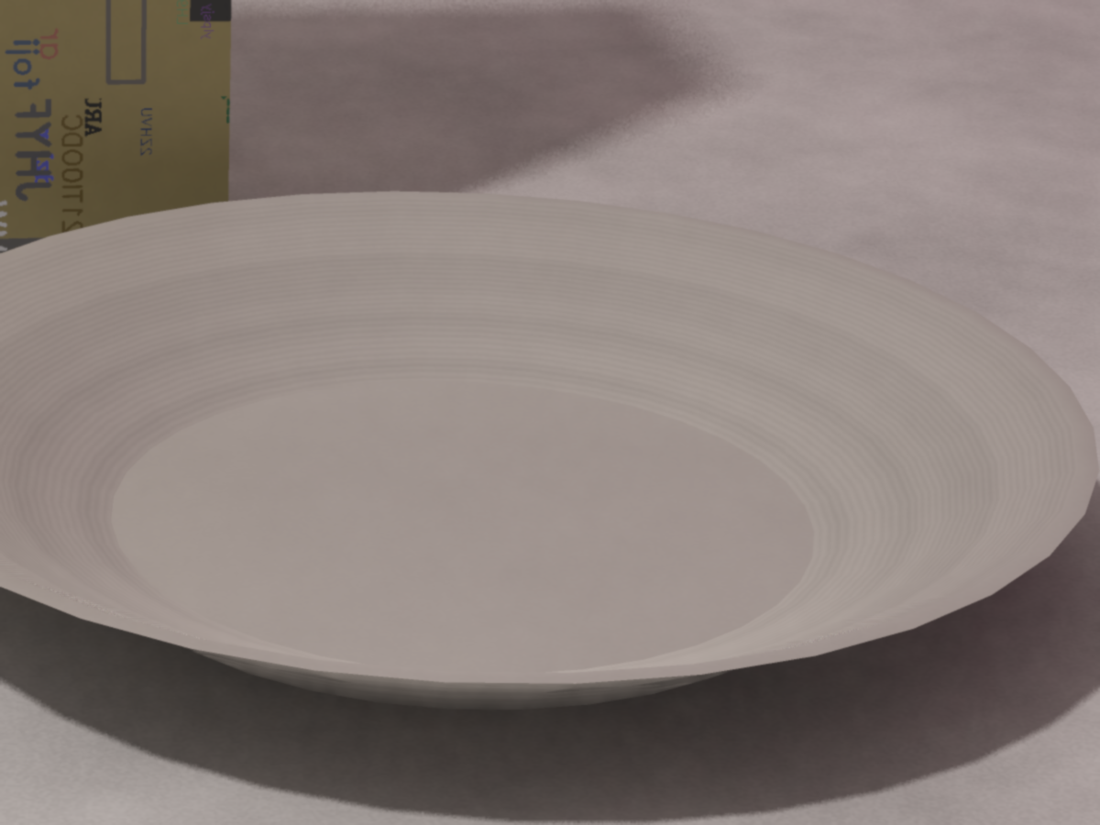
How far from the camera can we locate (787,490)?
533 millimetres

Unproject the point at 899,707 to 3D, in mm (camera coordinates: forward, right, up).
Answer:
(475, 49, -41)

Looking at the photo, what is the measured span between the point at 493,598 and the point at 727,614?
0.112 feet

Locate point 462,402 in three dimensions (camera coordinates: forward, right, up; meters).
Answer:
(0.559, -0.015, 0.002)

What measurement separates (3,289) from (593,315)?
3.97 inches

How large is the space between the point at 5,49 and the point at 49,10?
10mm

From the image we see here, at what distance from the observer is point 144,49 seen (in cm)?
59.2

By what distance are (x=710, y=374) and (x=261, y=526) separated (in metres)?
0.09

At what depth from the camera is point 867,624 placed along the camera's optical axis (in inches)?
17.83

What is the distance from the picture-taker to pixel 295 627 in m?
0.48

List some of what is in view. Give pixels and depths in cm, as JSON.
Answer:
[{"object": "plate", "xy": [509, 445], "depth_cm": 54.4}]

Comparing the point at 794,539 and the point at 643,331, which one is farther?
the point at 643,331

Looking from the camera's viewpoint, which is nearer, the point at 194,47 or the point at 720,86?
the point at 194,47

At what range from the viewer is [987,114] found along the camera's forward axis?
2.420 feet

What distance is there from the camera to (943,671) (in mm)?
486

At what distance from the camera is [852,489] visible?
0.53m

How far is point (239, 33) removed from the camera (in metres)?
0.77

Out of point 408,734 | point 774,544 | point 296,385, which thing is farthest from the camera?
point 296,385
